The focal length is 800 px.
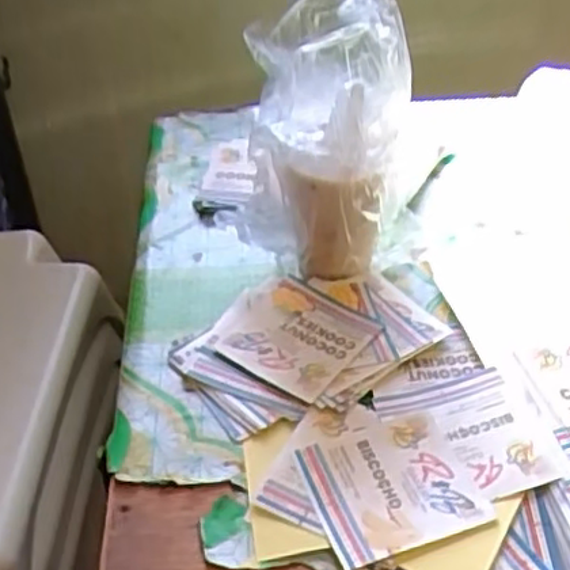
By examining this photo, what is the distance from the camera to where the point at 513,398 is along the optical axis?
1.309ft

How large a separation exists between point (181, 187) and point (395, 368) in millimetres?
222

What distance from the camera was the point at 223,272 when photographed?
0.490 metres

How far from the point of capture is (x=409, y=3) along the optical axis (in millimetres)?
889

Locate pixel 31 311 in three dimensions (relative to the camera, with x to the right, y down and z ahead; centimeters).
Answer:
(-18.8, 1.9, 60.7)

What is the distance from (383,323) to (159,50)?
590mm

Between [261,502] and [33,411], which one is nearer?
[261,502]

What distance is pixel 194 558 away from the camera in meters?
0.349

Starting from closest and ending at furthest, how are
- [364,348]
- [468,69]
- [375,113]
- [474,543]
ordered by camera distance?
[474,543], [375,113], [364,348], [468,69]

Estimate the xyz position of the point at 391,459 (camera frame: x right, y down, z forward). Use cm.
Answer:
(5.1, 8.3, 37.9)

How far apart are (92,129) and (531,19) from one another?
1.921 feet

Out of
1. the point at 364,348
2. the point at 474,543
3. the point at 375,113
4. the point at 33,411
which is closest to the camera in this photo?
the point at 474,543

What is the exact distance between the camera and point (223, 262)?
0.497 m

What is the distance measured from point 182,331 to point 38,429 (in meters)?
0.148

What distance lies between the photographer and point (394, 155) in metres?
0.402

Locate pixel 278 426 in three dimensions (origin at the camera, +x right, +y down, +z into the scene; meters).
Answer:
(-0.003, 0.070, 0.399)

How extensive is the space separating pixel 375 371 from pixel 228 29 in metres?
0.550

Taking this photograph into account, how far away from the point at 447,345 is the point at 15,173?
0.853 meters

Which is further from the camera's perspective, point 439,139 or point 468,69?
point 468,69

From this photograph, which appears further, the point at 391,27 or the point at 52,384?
the point at 52,384

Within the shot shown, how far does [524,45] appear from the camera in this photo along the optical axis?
1.036 m

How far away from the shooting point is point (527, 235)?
518mm

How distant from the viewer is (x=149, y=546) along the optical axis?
13.99 inches
